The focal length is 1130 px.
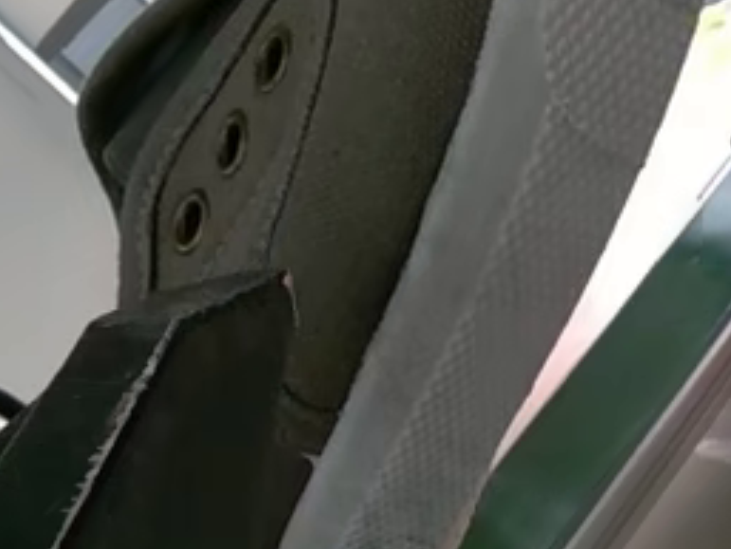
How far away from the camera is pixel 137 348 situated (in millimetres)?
78

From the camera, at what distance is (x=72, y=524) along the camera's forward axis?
2.52 inches

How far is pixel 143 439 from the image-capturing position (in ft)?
0.233

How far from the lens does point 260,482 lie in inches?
3.82

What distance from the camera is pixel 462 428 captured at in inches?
5.22

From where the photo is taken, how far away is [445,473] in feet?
0.440

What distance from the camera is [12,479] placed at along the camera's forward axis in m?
0.068

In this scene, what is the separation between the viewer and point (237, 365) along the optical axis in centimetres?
9.2

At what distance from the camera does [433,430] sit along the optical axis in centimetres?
13.2
